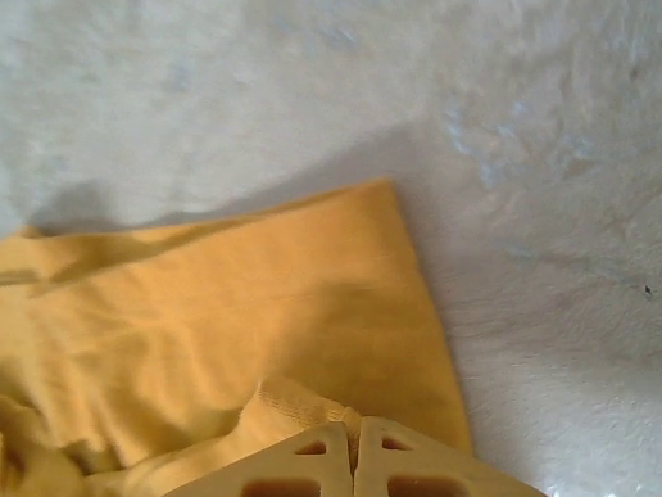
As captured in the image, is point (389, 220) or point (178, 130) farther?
point (178, 130)

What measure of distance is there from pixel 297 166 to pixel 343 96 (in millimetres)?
22

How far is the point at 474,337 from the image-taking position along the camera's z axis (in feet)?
0.369

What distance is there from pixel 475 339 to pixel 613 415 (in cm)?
3.1

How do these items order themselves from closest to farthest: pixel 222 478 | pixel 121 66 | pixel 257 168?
1. pixel 222 478
2. pixel 257 168
3. pixel 121 66

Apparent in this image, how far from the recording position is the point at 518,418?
109 millimetres

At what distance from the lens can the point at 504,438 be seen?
112 millimetres

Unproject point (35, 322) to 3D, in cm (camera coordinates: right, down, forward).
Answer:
(-10.6, 2.7, 18.4)

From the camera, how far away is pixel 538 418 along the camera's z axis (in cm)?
10.7

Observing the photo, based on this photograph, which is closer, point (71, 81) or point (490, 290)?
point (490, 290)

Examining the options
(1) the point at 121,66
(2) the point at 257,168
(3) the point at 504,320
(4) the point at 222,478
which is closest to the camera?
(4) the point at 222,478

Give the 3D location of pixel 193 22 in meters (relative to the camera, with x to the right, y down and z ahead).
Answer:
(-0.039, -0.063, 0.145)

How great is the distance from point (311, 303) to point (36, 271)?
12.7 centimetres

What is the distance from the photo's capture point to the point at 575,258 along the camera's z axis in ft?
0.322

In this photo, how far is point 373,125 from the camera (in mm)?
118

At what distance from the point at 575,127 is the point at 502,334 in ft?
0.148

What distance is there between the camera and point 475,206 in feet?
0.354

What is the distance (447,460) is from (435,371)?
44 millimetres

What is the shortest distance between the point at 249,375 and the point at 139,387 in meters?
0.045

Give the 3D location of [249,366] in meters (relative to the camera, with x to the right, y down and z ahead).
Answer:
(-0.023, 0.033, 0.143)

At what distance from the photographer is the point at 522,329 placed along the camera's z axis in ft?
0.348

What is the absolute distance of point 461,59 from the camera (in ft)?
0.345

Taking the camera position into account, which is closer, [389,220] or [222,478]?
[222,478]
